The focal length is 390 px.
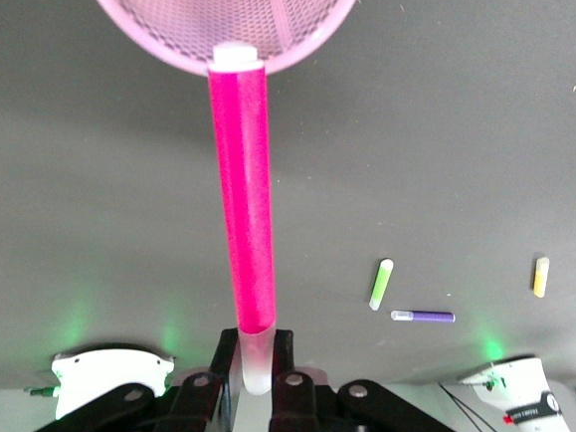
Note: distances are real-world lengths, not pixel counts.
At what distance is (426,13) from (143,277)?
0.379m

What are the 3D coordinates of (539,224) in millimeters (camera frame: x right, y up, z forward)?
(305, -10, 468)

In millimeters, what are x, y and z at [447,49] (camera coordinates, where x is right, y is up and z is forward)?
(107, 112, 261)

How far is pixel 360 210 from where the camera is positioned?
39.4 centimetres

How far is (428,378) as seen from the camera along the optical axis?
110.4 cm

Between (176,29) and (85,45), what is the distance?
0.365 ft

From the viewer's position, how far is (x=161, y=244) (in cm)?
39.7

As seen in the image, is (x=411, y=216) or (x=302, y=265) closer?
(x=411, y=216)

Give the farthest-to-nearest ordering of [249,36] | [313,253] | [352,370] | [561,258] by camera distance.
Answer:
[352,370] → [561,258] → [313,253] → [249,36]

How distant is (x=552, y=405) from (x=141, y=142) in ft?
3.914

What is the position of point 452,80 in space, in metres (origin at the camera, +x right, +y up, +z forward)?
(0.119, 0.098, 0.281)

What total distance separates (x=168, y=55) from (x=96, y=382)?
0.567m

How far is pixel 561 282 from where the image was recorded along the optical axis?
2.065 feet

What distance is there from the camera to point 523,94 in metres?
0.301

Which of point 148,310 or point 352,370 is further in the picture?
point 352,370

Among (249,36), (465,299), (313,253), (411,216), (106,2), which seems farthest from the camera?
(465,299)

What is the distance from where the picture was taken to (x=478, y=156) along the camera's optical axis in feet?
1.157

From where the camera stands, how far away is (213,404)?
0.350ft

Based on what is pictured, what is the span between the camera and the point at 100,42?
227 millimetres

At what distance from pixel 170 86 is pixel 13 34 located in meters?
0.088

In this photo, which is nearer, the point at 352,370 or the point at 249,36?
the point at 249,36

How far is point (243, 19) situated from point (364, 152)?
0.183 m

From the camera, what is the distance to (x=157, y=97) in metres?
0.260
